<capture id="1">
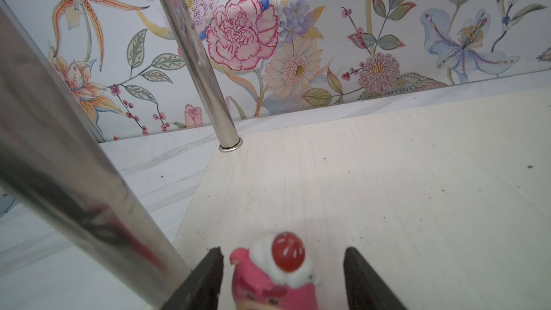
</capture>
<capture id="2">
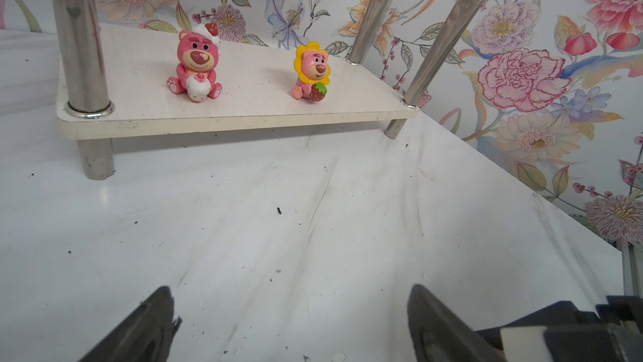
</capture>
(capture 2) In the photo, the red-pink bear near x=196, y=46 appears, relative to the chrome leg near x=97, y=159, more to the right.
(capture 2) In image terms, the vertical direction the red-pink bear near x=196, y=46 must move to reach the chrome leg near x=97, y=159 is down.
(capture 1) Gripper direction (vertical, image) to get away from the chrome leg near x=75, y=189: down.
